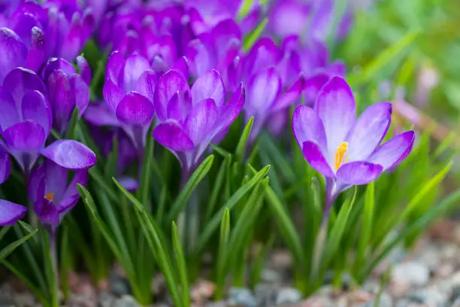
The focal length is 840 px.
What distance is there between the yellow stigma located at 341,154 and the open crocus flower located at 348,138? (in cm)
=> That's roughly 1.0 cm.
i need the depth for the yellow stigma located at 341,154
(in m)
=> Estimated at 0.349 m.
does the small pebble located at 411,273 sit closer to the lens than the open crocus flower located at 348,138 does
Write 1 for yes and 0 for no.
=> 0
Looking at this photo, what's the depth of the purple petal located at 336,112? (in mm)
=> About 351 mm from the camera.
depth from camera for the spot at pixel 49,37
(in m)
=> 0.353 m from the camera.
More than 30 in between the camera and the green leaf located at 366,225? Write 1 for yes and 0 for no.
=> 0
